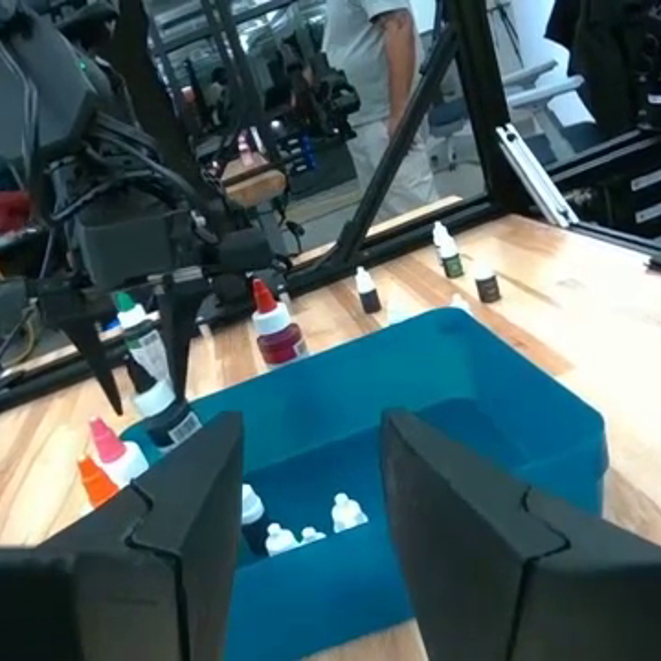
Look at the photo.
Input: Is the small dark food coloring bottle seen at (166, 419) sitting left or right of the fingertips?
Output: That's left.
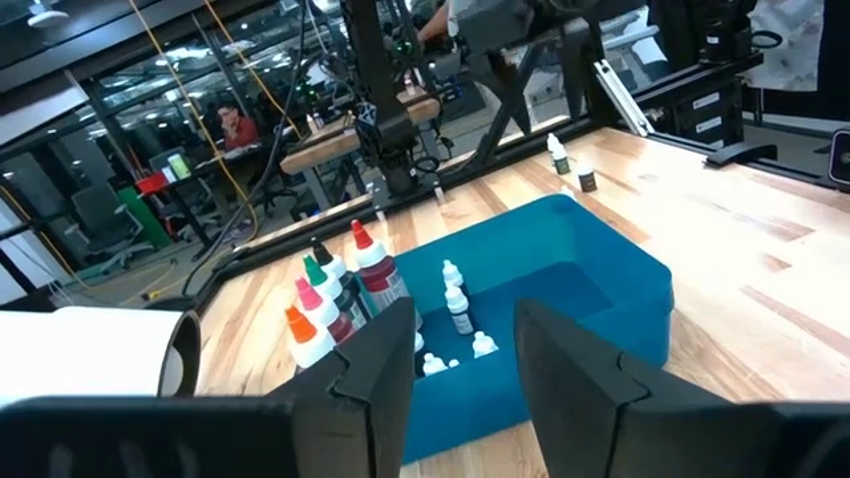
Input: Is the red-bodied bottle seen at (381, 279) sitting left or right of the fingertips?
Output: That's left.
